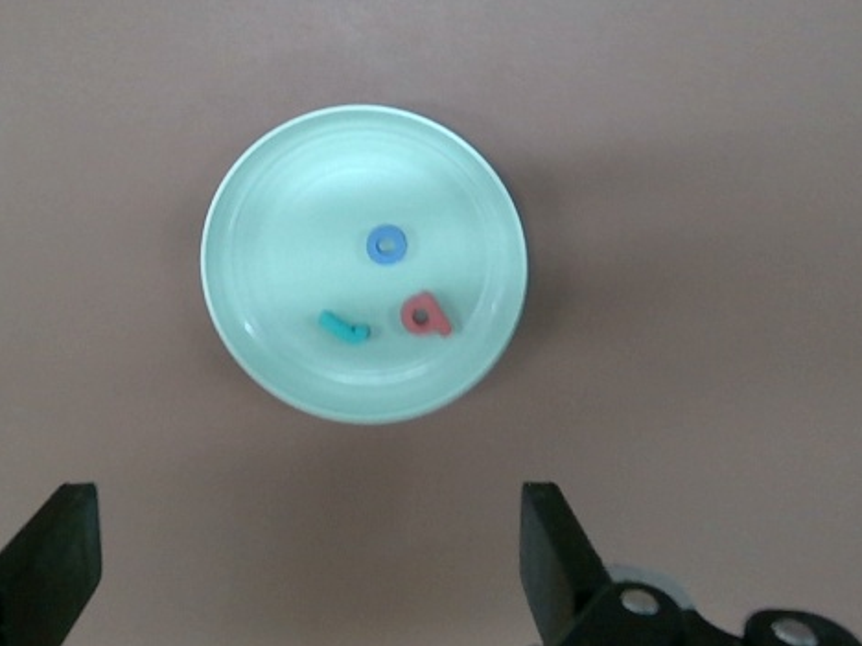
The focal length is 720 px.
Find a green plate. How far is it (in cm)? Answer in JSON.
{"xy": [297, 210], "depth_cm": 44.5}
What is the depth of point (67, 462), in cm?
50.3
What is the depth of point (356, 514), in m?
0.490
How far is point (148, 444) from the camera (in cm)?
49.5
